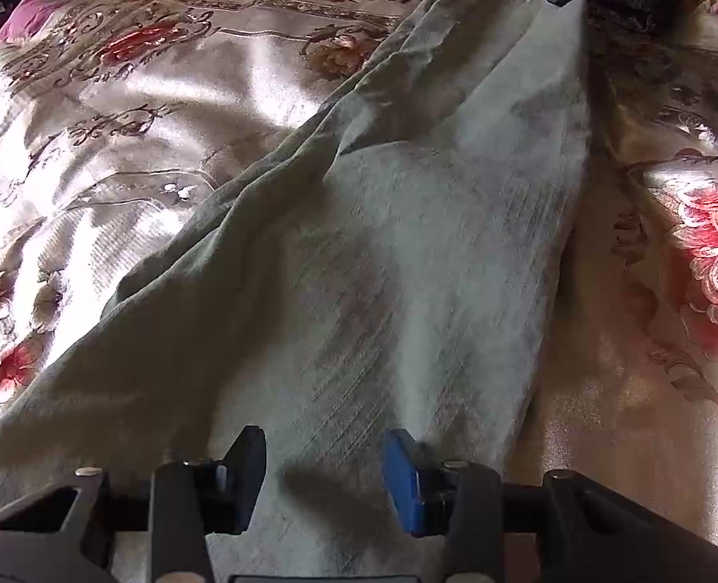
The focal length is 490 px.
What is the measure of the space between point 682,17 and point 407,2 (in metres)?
0.234

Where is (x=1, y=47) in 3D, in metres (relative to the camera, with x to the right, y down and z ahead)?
(-0.573, -0.417, 0.578)

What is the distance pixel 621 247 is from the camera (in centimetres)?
20.3

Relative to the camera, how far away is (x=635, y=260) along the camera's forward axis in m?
0.199

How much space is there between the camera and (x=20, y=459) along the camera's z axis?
0.137 meters

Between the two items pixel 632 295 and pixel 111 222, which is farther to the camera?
pixel 111 222

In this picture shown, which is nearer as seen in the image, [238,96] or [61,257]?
[61,257]

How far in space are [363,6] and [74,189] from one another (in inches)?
11.02

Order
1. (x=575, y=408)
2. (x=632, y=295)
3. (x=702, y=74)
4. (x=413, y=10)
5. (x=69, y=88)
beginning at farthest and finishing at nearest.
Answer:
(x=69, y=88) → (x=413, y=10) → (x=702, y=74) → (x=632, y=295) → (x=575, y=408)

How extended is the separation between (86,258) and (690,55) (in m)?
0.433

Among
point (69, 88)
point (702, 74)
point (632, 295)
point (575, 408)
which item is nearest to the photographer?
point (575, 408)

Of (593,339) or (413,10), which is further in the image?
(413,10)

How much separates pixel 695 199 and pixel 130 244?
0.302 m

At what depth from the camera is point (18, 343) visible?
0.235 m

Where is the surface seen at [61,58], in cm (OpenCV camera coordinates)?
(-36.2, -30.0, 48.5)

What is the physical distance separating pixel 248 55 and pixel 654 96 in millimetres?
313

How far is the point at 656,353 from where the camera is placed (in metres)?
0.175

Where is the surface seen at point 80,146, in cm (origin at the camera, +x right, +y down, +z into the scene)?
(-23.9, -13.1, 36.7)

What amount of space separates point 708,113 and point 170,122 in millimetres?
374

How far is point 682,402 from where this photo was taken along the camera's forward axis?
16.1 cm

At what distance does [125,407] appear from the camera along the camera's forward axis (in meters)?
0.155

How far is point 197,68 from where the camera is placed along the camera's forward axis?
1.292 ft

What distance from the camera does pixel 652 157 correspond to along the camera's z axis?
0.767 feet
